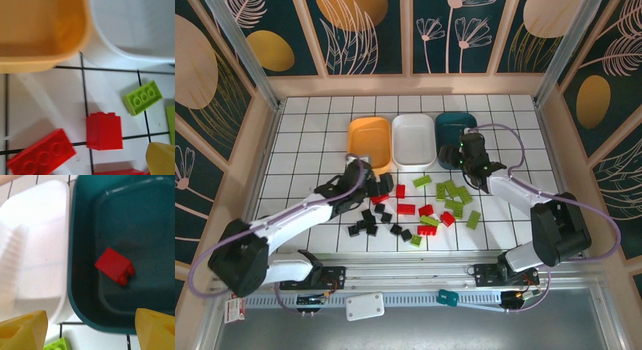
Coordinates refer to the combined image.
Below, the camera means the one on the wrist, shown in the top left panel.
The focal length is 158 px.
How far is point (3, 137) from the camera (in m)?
0.17
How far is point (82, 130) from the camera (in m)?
0.20
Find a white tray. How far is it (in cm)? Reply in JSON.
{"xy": [139, 28], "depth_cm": 27.4}
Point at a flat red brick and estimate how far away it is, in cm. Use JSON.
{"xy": [42, 157], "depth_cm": 15.9}
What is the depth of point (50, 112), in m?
0.19
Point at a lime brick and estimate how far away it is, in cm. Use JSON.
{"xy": [142, 97], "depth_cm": 23.7}
